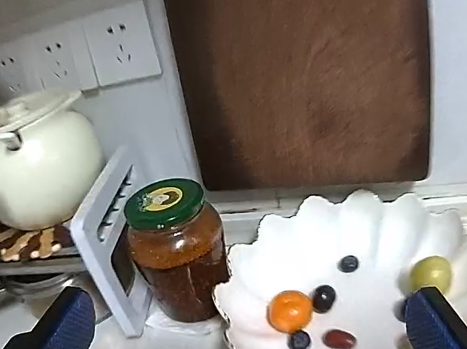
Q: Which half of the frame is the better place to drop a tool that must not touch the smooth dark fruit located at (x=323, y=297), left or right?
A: left
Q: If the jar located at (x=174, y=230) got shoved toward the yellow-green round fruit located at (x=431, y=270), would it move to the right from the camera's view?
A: yes
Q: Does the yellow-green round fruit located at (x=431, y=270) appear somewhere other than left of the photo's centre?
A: yes
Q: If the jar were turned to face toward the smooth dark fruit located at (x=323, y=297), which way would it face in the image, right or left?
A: right
